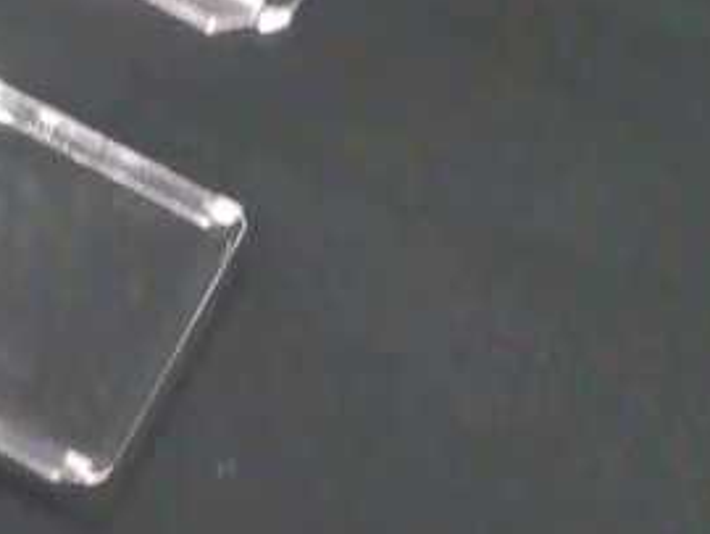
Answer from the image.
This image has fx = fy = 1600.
- pixel (251, 448) depth value (cm): 43.9
- farther target (pixel (140, 495), pixel (445, 6)): pixel (445, 6)
- depth at pixel (306, 93) (cm): 50.3
- depth reading for pixel (656, 469) (cm): 47.2
